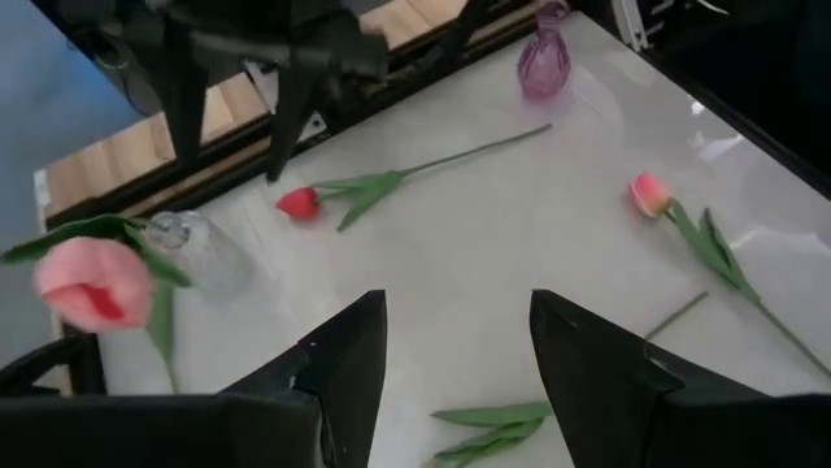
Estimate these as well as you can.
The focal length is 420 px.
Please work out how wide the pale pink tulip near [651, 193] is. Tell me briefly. Maybe 4.3 cm.
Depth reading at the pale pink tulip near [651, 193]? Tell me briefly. 41.5 cm or so.
